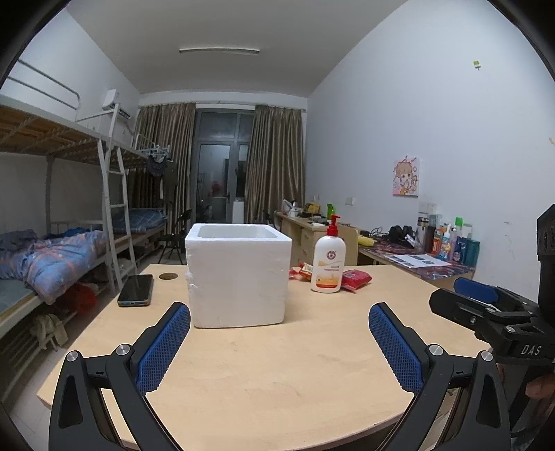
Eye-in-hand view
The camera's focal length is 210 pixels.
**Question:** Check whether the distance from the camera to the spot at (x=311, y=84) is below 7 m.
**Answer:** yep

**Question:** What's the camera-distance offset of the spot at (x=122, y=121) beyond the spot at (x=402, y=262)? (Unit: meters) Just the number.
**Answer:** 1.66

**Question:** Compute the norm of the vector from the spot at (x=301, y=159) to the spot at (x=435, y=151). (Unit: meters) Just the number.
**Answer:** 2.86

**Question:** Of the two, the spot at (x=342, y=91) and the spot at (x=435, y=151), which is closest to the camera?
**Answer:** spot at (x=435, y=151)

